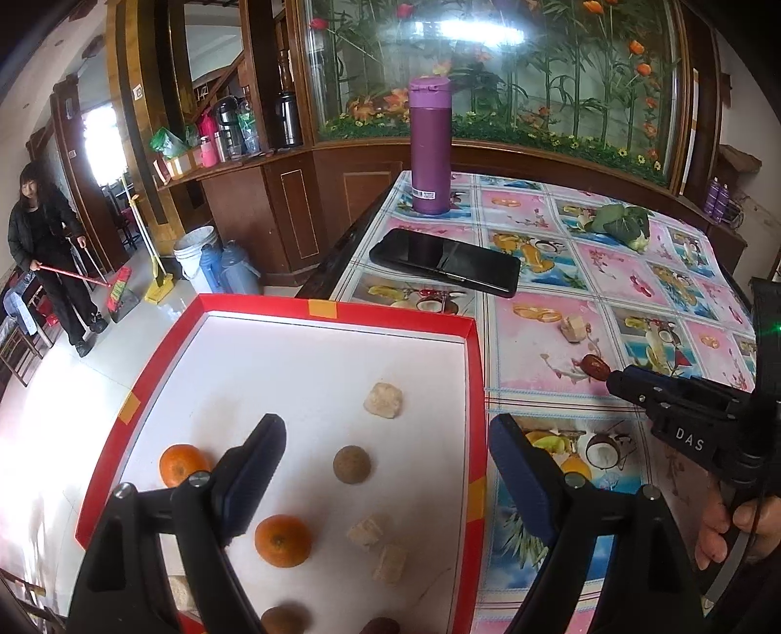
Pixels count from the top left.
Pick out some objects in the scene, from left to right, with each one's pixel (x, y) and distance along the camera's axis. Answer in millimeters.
orange fruit: [178, 462], 138 mm
white bucket: [187, 250], 1386 mm
pink bottle: [210, 158], 1198 mm
orange fruit: [282, 541], 119 mm
brown round nut: [352, 465], 157 mm
beige cube: [365, 534], 131 mm
red and white tray: [382, 409], 195 mm
beige cube: [384, 400], 193 mm
beige cube: [389, 569], 117 mm
purple thermos bottle: [430, 98], 311 mm
black smartphone: [438, 258], 326 mm
beige cube: [573, 327], 231 mm
brown round nut: [595, 367], 210 mm

